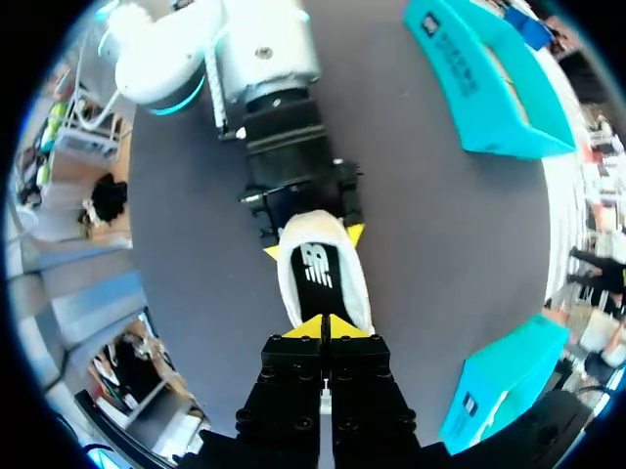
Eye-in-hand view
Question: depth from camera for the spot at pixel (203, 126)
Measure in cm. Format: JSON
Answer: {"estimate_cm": 26.2}

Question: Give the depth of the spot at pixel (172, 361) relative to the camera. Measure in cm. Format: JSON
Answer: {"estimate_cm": 30.4}

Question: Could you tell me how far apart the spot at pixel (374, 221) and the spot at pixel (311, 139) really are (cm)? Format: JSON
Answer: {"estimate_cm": 16.0}

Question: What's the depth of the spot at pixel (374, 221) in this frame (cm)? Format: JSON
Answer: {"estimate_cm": 28.3}

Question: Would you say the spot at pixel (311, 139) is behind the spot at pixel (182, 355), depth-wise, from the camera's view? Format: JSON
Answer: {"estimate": false}

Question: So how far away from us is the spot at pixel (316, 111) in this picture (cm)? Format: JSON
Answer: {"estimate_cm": 15.1}

